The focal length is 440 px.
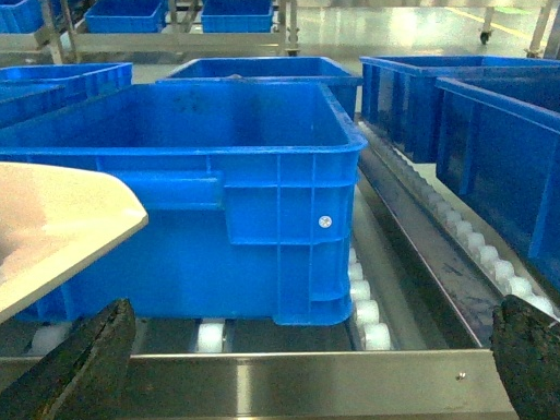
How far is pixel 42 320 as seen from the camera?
37.9 cm

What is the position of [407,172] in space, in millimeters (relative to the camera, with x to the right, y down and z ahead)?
(230, -67, 792)

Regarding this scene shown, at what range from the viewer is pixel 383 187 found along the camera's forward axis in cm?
66.0

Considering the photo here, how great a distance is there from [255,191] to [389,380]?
7.11 inches

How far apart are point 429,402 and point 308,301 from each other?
0.125 metres

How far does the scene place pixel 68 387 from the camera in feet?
0.233

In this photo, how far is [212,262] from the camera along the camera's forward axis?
1.183ft

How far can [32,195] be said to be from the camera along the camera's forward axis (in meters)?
0.297

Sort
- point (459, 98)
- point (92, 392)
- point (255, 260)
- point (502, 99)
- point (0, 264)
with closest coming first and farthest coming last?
point (92, 392) → point (0, 264) → point (255, 260) → point (502, 99) → point (459, 98)

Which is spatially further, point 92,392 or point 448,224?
point 448,224

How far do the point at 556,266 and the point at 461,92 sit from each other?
30.3 cm

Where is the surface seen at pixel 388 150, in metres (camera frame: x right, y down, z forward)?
(0.221, -0.123, 0.900)

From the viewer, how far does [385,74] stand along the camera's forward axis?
3.090 feet

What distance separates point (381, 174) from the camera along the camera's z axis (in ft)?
2.355

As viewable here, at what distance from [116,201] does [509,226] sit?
0.477 meters

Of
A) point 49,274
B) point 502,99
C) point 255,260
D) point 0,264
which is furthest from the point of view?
point 502,99

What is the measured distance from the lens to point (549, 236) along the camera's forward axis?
466 mm

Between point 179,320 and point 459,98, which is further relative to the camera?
point 459,98

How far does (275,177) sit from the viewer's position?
32.6 centimetres

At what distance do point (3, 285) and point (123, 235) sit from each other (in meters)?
0.071

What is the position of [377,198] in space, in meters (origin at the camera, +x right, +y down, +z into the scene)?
(0.153, -0.019, 0.692)

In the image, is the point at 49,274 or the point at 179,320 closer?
the point at 49,274

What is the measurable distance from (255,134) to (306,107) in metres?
0.096
